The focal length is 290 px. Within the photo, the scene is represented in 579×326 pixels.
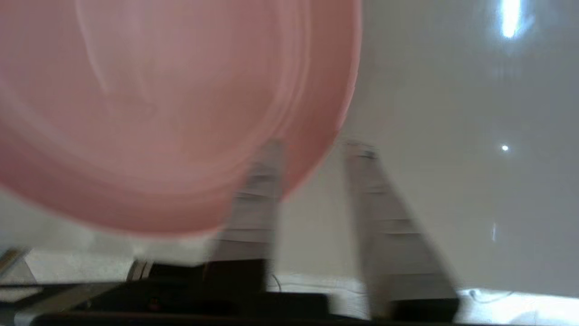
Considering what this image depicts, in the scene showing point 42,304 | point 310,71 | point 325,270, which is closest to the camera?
point 310,71

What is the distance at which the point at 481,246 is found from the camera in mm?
252

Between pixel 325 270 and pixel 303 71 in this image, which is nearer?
pixel 303 71

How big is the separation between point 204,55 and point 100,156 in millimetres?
106

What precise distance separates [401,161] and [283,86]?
109 mm

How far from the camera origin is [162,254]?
0.800 feet

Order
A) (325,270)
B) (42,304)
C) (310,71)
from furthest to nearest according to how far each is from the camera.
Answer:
(42,304), (325,270), (310,71)

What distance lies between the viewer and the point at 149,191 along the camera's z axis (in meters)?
0.211

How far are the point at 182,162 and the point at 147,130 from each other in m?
0.035

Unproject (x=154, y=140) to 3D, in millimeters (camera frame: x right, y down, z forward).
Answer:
(-101, -18, 214)

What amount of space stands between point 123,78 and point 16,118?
7.2cm

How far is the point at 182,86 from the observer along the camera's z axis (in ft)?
0.676

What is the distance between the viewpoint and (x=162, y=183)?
0.214 meters

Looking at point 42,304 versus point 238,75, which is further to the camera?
point 42,304

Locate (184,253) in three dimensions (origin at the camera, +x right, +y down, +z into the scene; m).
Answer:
(-0.088, 0.074, 0.240)

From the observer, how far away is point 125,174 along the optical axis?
0.695 ft

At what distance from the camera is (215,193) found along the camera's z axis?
209mm

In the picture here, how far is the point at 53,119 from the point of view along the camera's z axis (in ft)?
0.656

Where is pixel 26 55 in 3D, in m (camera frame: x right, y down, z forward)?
(-0.173, -0.072, 0.187)

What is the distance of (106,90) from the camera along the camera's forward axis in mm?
205

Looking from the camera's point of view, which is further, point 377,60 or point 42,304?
point 42,304

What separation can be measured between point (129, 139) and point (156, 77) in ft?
0.164

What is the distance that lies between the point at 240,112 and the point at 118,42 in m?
0.094
